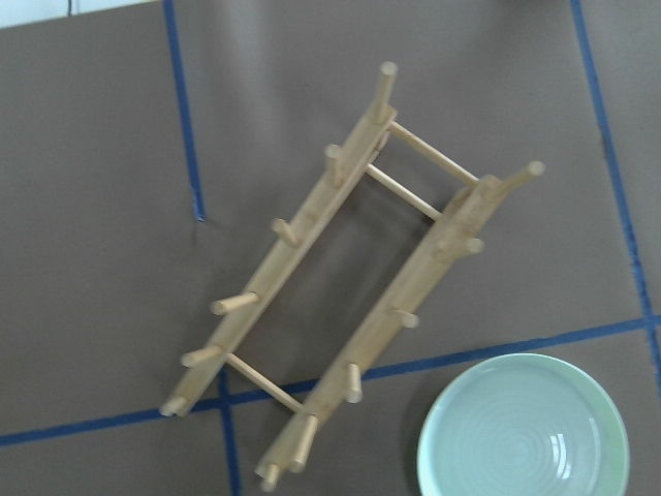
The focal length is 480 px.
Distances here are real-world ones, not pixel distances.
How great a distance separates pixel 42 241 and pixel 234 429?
0.27 m

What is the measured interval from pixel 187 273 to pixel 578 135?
0.42 m

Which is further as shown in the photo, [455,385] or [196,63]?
[196,63]

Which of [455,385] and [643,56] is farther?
[643,56]

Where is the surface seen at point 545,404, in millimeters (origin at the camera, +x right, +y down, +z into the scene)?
(209, 150, 465)

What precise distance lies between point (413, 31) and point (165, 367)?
0.43 metres

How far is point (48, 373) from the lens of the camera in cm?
47.6

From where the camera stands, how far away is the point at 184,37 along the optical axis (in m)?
0.50

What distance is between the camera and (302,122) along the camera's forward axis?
0.49 metres

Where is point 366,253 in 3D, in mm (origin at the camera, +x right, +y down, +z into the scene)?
(36, 4, 484)

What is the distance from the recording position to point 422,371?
1.562 ft

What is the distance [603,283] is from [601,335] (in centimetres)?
5.1

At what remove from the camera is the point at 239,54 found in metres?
0.50

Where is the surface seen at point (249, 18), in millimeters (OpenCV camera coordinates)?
(-85, -243, 501)

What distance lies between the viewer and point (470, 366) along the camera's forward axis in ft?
1.56

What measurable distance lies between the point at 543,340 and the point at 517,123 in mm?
221

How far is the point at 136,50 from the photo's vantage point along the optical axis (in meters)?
0.51

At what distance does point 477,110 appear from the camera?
1.630 ft

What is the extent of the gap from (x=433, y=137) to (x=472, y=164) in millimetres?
48

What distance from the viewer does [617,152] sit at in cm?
48.7
